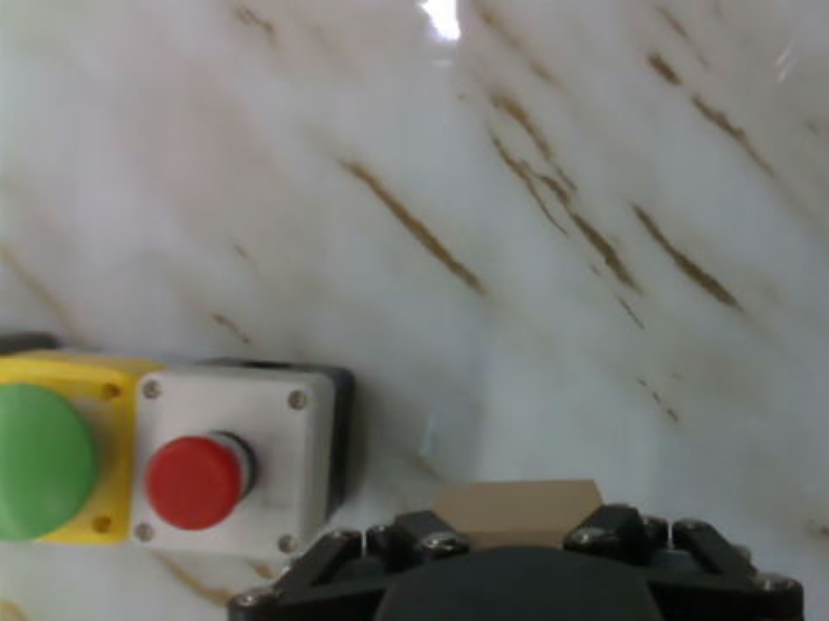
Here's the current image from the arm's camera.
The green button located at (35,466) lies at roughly 29.0 centimetres from the camera.
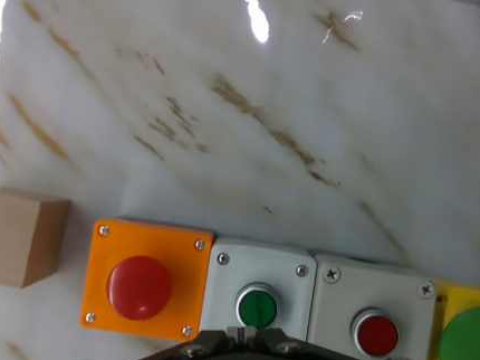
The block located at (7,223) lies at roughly 33.7 centimetres from the camera.
